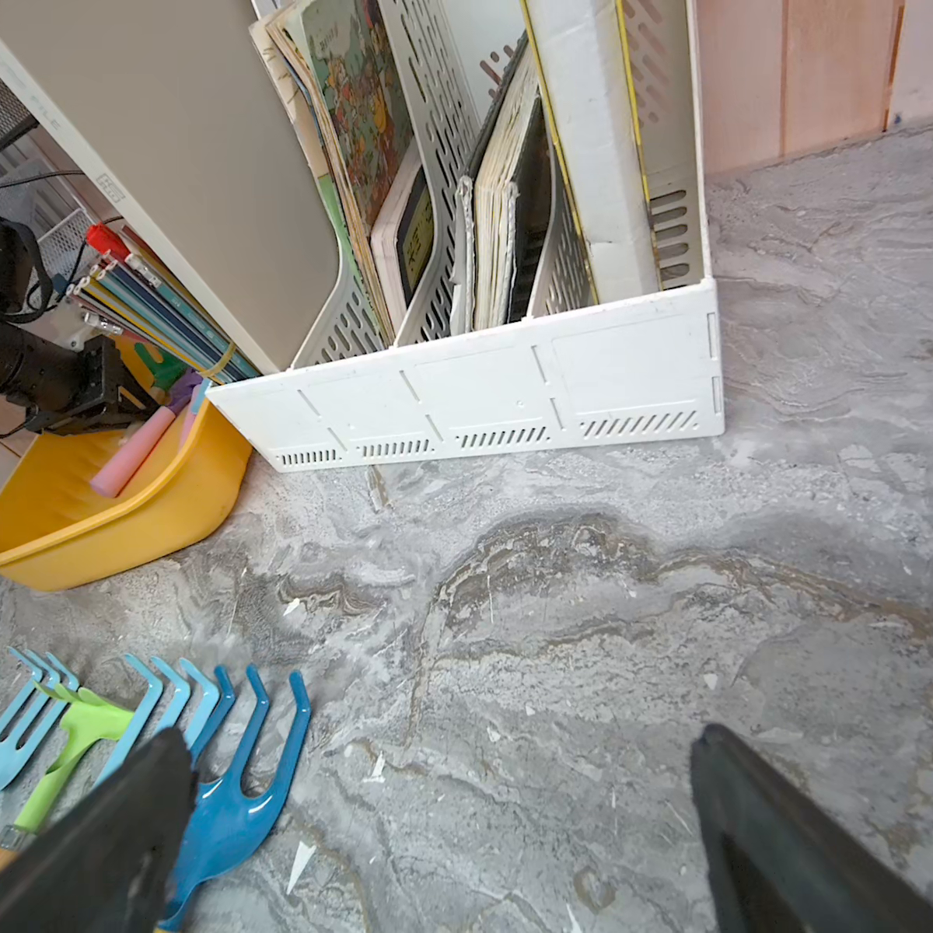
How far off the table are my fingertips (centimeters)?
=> I'd estimate 15.0 cm.
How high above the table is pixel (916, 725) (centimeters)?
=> Its height is 0.0 cm.
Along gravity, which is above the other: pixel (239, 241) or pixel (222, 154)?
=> It's pixel (222, 154).
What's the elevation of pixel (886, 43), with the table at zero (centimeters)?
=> It's 3.8 cm up.
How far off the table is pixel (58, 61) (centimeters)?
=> It's 26.5 cm up.
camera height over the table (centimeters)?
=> It's 24.5 cm up.
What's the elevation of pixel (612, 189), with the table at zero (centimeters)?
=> Its height is 11.5 cm.
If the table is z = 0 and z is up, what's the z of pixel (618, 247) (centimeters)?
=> Its height is 8.5 cm.
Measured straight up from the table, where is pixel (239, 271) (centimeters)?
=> It's 14.7 cm up.
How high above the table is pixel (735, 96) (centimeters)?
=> It's 3.8 cm up.
